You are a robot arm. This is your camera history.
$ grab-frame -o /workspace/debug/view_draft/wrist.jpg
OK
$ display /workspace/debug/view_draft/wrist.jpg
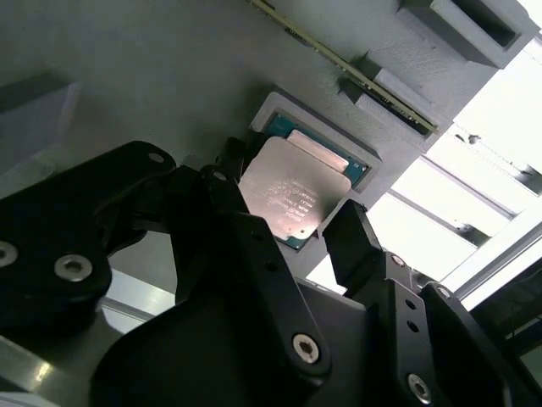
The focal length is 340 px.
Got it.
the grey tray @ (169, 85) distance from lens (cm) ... 14
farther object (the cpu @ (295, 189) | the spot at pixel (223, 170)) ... cpu @ (295, 189)
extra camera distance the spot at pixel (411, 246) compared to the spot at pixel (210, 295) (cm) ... 11
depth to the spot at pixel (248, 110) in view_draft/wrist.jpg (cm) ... 14
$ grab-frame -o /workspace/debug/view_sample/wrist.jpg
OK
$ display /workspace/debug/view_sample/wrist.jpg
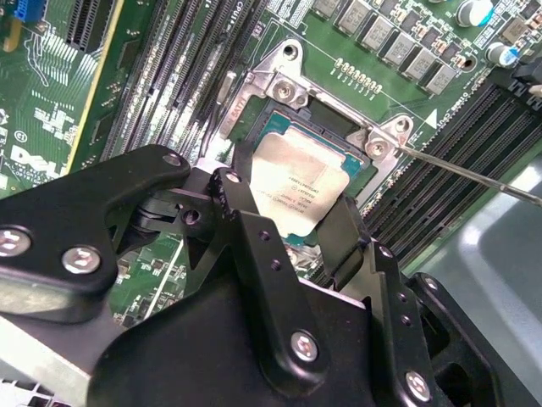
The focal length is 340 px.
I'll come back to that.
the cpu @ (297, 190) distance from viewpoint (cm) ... 15
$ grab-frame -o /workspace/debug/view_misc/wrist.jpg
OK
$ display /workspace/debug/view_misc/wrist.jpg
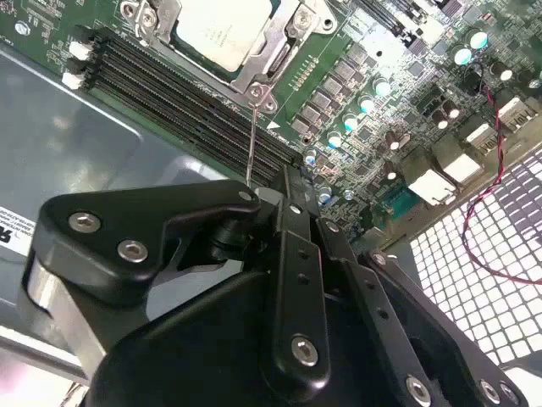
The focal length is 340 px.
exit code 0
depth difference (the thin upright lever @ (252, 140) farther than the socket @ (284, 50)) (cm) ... 4
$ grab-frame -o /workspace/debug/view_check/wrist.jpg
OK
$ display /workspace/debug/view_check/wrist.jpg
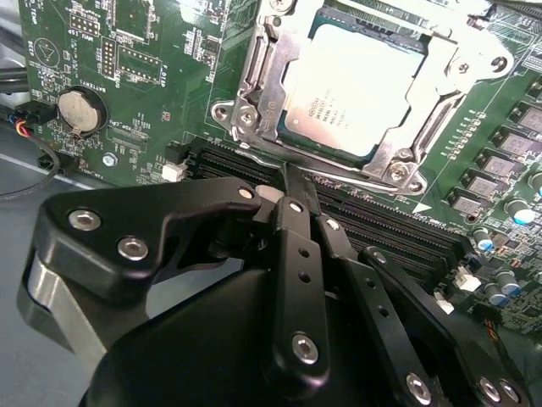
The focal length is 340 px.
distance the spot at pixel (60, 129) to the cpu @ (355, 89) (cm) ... 15
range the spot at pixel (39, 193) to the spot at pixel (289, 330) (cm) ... 16
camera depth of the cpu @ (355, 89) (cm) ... 13
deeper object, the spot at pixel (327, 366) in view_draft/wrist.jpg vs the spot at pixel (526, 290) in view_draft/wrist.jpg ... spot at pixel (526, 290) in view_draft/wrist.jpg
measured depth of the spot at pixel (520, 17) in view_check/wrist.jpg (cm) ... 11
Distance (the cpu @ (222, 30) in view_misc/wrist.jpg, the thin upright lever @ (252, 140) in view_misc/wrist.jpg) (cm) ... 7
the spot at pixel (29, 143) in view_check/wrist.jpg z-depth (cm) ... 19
